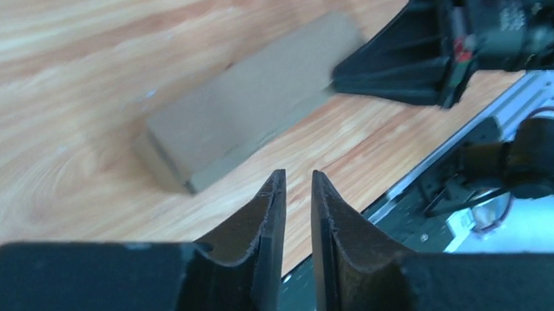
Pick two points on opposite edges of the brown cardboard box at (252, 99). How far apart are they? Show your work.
Real size ≈ 5.6 cm
Edge pixels: (233, 67), (275, 136)
Apparent size = √((275 - 233)² + (136 - 67)²) = 81 px
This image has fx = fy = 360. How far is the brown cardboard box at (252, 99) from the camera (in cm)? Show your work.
Distance from the camera = focal length × real size / apparent size = 360 × 5.6 / 81 = 24.9 cm
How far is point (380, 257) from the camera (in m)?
0.067
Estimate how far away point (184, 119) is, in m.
0.228
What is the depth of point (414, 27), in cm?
27.0
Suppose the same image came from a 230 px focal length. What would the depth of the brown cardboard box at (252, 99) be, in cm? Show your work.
Distance from the camera = focal length × real size / apparent size = 230 × 5.6 / 81 = 15.9 cm
